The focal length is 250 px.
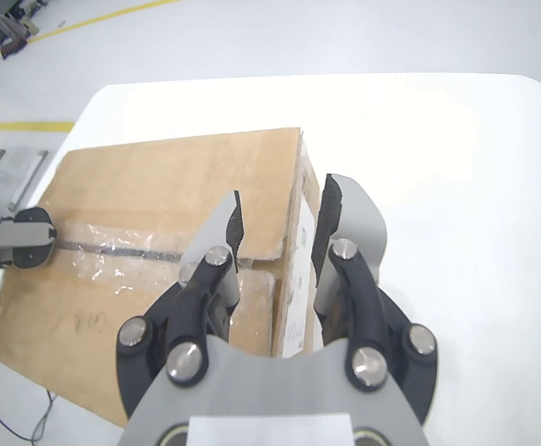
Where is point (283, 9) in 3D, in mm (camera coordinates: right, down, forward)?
(79, -1459, 1491)

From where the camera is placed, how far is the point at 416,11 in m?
1.160

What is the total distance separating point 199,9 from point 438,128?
2.320 meters

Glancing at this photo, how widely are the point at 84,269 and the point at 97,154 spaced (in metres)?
0.139

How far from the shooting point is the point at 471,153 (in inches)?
11.87

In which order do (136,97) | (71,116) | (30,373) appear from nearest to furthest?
(30,373) → (136,97) → (71,116)

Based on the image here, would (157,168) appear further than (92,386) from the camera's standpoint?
Yes

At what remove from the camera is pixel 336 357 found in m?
0.061

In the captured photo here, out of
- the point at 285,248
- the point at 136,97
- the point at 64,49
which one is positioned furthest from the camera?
the point at 64,49

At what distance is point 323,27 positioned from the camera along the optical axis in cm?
133.0

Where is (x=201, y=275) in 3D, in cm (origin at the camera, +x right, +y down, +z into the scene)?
(-2.3, 1.7, 8.2)

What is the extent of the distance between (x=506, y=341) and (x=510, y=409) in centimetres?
6.5

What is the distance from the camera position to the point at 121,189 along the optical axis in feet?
0.819

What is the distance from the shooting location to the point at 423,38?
1.097 metres

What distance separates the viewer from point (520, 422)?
21.6cm

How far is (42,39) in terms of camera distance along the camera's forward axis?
262.6cm

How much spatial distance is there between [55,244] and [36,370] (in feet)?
0.371

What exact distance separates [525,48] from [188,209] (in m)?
1.671

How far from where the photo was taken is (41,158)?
5.708 ft

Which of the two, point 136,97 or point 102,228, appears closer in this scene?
point 102,228

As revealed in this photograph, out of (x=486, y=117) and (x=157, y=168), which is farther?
(x=486, y=117)

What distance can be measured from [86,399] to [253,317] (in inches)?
5.96

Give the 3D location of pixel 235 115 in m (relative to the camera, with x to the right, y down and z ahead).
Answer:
(-0.071, -0.209, 0.463)
